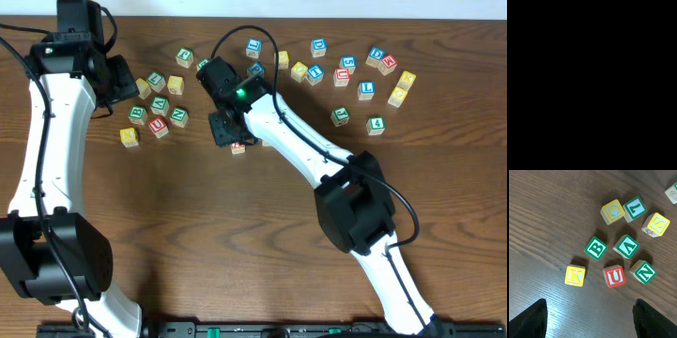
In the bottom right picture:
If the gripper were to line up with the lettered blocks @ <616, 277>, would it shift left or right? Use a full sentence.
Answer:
To grasp the lettered blocks @ <616, 277>, the jaws have to slide right.
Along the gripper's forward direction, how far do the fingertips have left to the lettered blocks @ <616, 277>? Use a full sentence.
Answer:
The forward offset of the lettered blocks @ <616, 277> from the gripper's fingertips along the gripper's axis is 139 mm.
